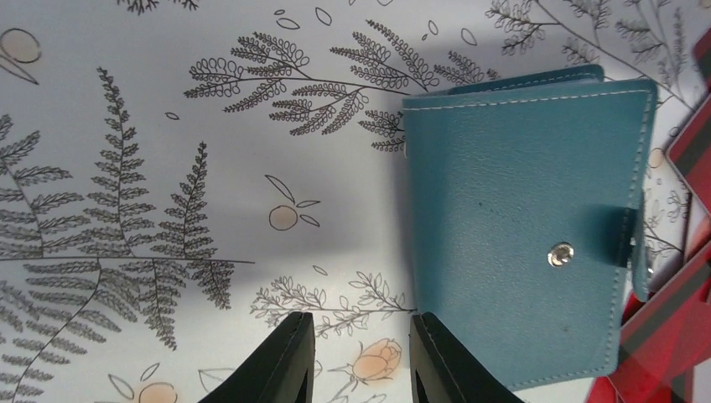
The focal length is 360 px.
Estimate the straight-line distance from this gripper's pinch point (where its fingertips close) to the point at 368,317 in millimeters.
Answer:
33

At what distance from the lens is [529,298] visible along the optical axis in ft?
0.389

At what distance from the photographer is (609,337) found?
13.0cm

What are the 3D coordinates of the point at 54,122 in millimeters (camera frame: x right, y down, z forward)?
(-73, -19, 87)

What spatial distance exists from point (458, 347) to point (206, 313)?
76mm

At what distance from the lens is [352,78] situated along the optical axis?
0.350ft

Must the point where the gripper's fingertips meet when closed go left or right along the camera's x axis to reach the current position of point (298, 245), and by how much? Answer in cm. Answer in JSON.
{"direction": "left", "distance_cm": 2.0}

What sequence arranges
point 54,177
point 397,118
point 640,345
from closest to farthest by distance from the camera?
point 54,177 < point 397,118 < point 640,345

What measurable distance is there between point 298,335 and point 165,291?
50mm

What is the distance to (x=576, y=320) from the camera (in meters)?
0.125

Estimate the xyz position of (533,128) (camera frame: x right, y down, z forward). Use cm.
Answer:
(5.0, -2.0, 10.1)

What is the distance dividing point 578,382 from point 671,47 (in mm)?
152

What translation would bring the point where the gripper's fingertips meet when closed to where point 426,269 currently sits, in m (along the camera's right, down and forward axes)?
(0.020, -0.013, 0.018)

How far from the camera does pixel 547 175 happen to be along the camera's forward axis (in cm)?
10.6

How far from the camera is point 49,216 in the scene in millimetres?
90

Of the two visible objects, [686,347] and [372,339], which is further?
[686,347]

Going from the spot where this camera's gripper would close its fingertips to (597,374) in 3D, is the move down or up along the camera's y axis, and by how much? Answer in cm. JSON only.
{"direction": "down", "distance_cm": 3.1}

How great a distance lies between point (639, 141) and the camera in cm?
10.7

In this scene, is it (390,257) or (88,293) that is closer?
(88,293)

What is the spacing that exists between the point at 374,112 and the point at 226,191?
0.049 m

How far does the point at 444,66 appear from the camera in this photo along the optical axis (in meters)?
0.115

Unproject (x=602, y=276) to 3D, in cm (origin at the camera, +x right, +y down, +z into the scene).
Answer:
(8.2, 2.5, 12.0)

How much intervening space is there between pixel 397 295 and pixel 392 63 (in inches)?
3.05

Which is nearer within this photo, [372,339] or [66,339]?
[66,339]

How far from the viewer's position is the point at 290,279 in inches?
4.52

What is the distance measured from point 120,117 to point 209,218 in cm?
3.4

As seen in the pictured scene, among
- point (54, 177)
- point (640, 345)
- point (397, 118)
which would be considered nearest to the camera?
point (54, 177)
